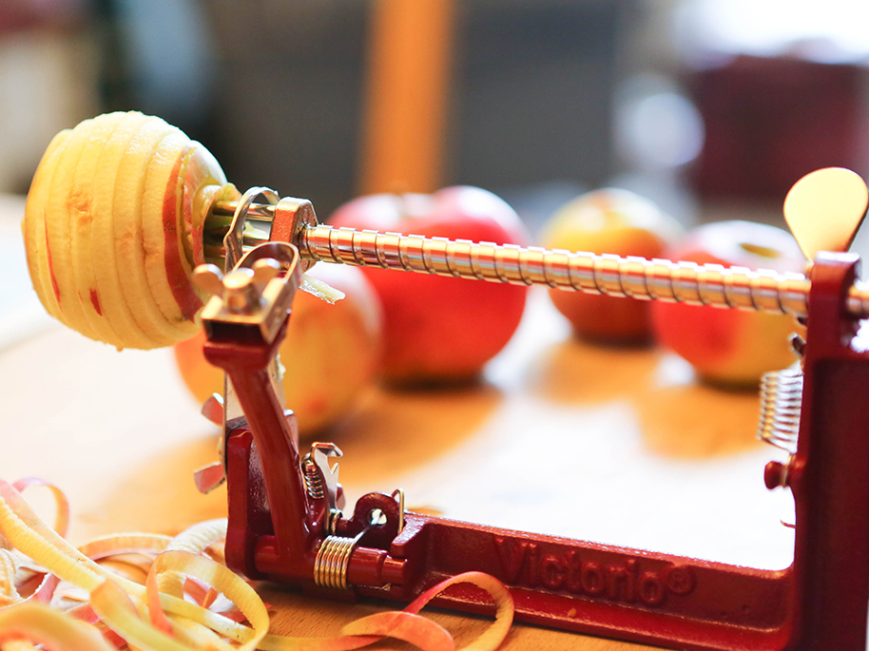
The threaded metal shaft near (562, 269) is roughly 0.9 centimetres across.
Going straight from the blurred background apple near (434, 302) to the threaded metal shaft near (562, 269) covers 21.4 centimetres.
The coiled metal spring near (781, 408) is approximately 1.1 centimetres in width.
Ranking the coiled metal spring near (781, 408) and the blurred background apple near (434, 302) by depth, the farther comes out as the blurred background apple.
The blurred background apple near (434, 302) measures 7.4 centimetres across.
For the spiral-cut apple near (122, 228), the width is 6.7 centimetres.
